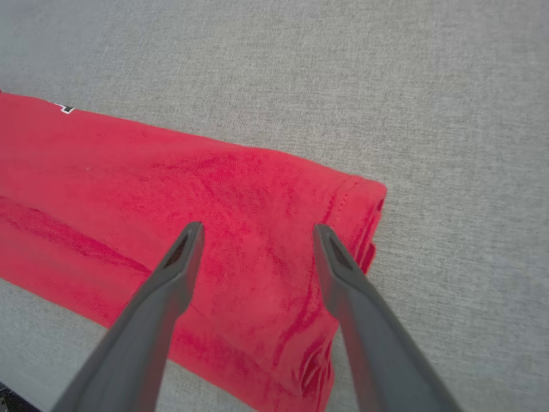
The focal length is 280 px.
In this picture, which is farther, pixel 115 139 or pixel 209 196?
pixel 115 139

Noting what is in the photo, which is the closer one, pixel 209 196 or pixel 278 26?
pixel 209 196

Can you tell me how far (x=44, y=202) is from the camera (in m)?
0.18

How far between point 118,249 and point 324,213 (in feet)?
0.42

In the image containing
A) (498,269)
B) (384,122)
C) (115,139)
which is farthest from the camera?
(115,139)

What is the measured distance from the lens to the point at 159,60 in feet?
0.69

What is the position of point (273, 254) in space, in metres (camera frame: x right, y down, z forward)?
(-0.001, 0.025, 0.144)

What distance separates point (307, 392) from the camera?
0.13 metres

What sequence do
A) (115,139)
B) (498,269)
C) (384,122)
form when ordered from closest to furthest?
1. (498,269)
2. (384,122)
3. (115,139)

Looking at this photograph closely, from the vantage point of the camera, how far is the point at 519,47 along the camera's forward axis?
0.16m

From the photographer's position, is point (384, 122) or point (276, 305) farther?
point (384, 122)

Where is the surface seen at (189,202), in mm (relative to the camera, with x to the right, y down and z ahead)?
(-50, -2, 162)

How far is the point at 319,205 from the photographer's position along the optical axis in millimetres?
131

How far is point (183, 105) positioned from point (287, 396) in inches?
7.30

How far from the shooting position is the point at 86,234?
0.570 feet

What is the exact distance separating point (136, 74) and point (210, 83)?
0.07m

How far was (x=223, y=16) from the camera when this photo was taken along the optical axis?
8.31 inches

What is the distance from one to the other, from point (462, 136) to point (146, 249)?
0.606 feet

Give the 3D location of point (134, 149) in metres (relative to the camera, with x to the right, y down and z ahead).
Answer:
(-0.092, -0.037, 0.176)

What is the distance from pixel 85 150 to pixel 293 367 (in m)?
0.19

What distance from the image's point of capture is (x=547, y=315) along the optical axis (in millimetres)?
128

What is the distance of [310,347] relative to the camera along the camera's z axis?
0.13 metres

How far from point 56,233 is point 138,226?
0.08 m
